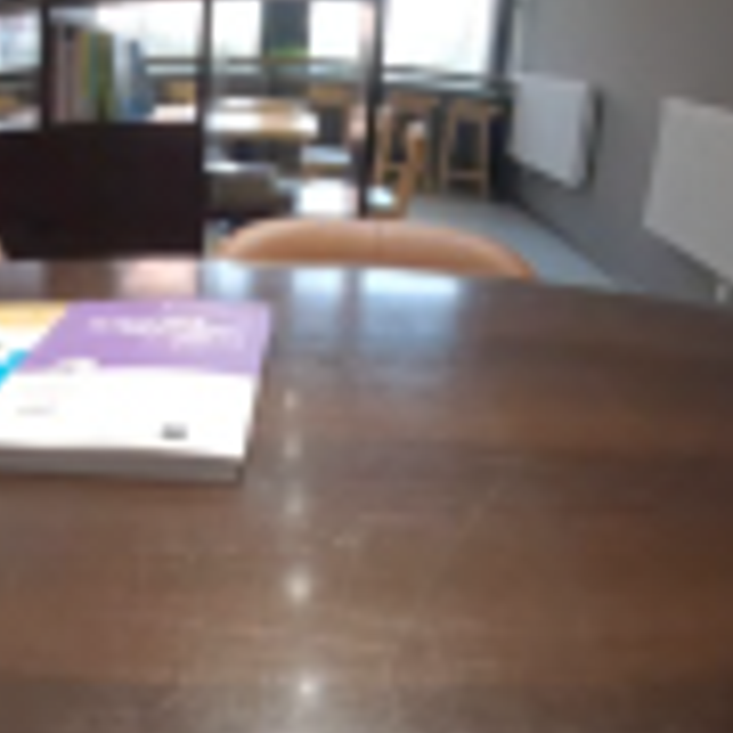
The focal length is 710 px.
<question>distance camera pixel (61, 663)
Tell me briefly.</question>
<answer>Maybe 27.7 cm.</answer>
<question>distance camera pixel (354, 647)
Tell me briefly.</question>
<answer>Maybe 31.0 cm.</answer>
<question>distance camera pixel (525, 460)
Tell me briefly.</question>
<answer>Maybe 48.1 cm.</answer>
